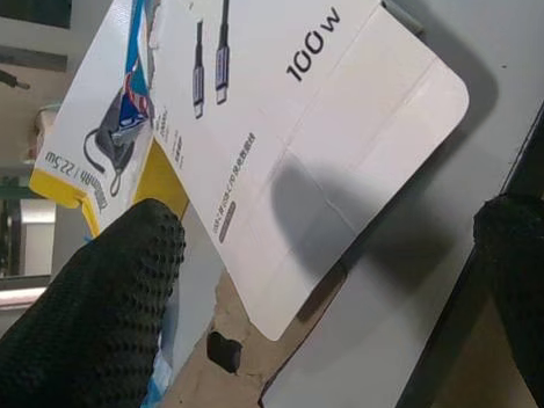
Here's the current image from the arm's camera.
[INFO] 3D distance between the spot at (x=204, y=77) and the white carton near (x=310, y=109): 5.3 cm
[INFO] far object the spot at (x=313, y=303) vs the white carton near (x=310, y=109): The spot at (x=313, y=303)
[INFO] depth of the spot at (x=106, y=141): 29.8 cm
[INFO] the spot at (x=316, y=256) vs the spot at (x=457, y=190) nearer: The spot at (x=457, y=190)
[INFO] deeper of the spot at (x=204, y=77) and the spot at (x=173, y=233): The spot at (x=204, y=77)
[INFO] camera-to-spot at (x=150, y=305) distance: 8.2 cm
